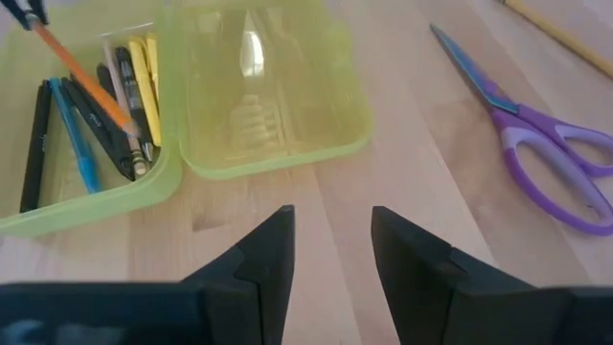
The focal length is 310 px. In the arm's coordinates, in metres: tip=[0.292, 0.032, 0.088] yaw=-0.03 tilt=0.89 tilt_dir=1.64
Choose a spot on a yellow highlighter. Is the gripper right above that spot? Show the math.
Yellow highlighter: at (137, 44)
Going straight down, the gripper lands at: (341, 279)
Gap right in the image ≈ -0.185 m
Gap up in the image ≈ 0.217 m
Image right, in the arm's axes = (cos(yaw), sin(yaw)) = (cos(-0.03), sin(-0.03)) = (1.000, -0.030)
Image up, in the arm's axes = (-sin(yaw), cos(yaw)) = (0.030, 1.000)
Move = gap right * image right + gap up * image up = -0.185 * (1.000, -0.030) + 0.217 * (0.030, 1.000) = (-0.178, 0.223) m
New position = tip + move = (0.292, 0.032) + (-0.178, 0.223) = (0.114, 0.255) m
Distance to move = sqrt((-0.178)^2 + 0.223^2) = 0.285 m
Lined up (within 0.02 m)? 0.285 >= 0.02, so no
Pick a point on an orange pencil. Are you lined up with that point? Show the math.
Orange pencil: at (122, 119)
Going straight down, the gripper lands at: (341, 279)
Gap right in the image ≈ -0.168 m
Gap up in the image ≈ 0.121 m
Image right, in the arm's axes = (cos(yaw), sin(yaw)) = (cos(-0.03), sin(-0.03)) = (1.000, -0.030)
Image up, in the arm's axes = (-sin(yaw), cos(yaw)) = (0.030, 1.000)
Move = gap right * image right + gap up * image up = -0.168 * (1.000, -0.030) + 0.121 * (0.030, 1.000) = (-0.164, 0.126) m
New position = tip + move = (0.292, 0.032) + (-0.164, 0.126) = (0.128, 0.158) m
Distance to move = sqrt((-0.164)^2 + 0.126^2) = 0.207 m
Lined up (within 0.02 m)? 0.207 >= 0.02, so no
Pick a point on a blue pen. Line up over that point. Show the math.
Blue pen: at (81, 149)
Going straight down, the gripper lands at: (341, 279)
Gap right in the image ≈ -0.200 m
Gap up in the image ≈ 0.099 m
Image right, in the arm's axes = (cos(yaw), sin(yaw)) = (cos(-0.03), sin(-0.03)) = (1.000, -0.030)
Image up, in the arm's axes = (-sin(yaw), cos(yaw)) = (0.030, 1.000)
Move = gap right * image right + gap up * image up = -0.200 * (1.000, -0.030) + 0.099 * (0.030, 1.000) = (-0.197, 0.105) m
New position = tip + move = (0.292, 0.032) + (-0.197, 0.105) = (0.095, 0.137) m
Distance to move = sqrt((-0.197)^2 + 0.105^2) = 0.223 m
Lined up before moving (within 0.02 m)? 0.223 >= 0.02, so no
